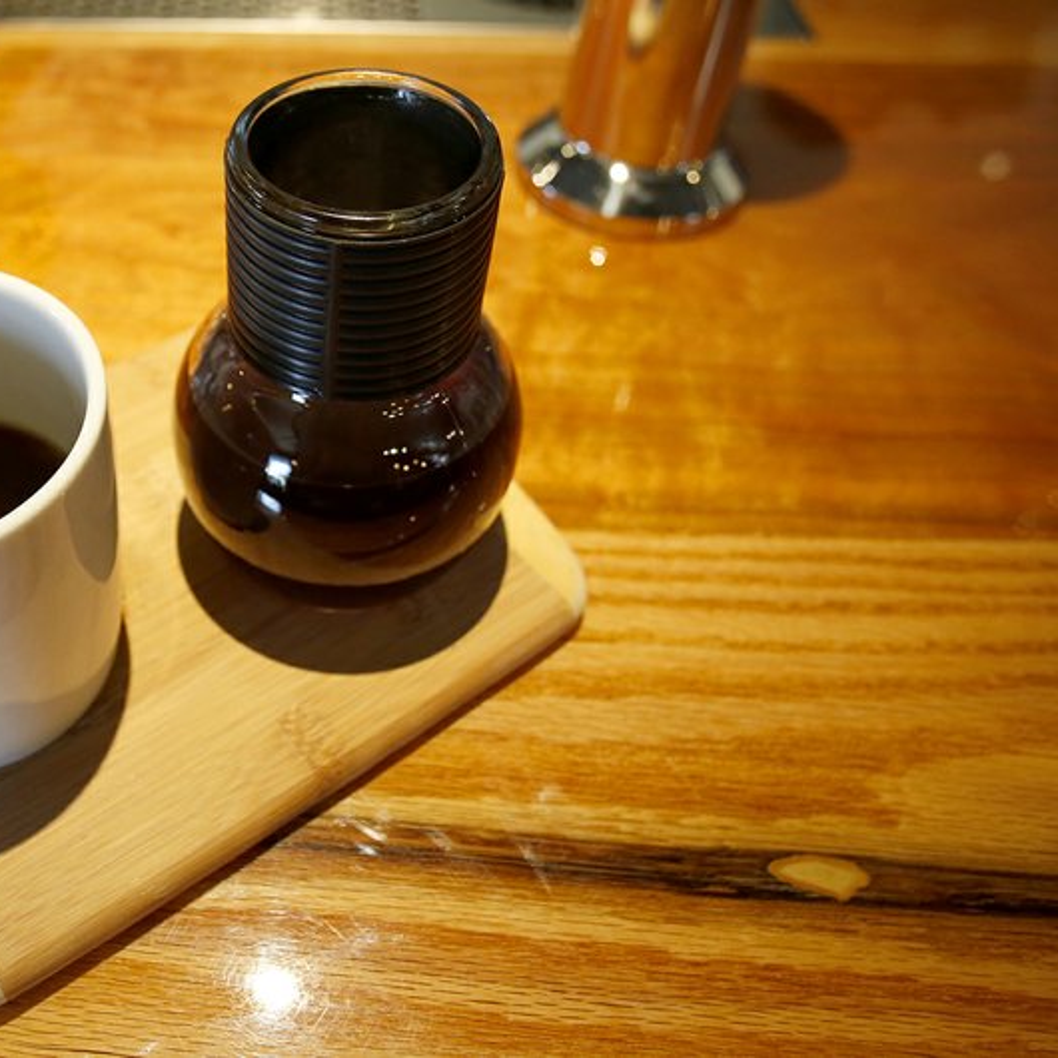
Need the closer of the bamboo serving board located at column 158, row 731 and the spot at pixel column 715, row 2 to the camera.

The bamboo serving board located at column 158, row 731.

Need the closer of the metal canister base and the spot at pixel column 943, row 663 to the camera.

The spot at pixel column 943, row 663.

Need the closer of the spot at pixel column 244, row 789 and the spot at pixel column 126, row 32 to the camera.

The spot at pixel column 244, row 789.

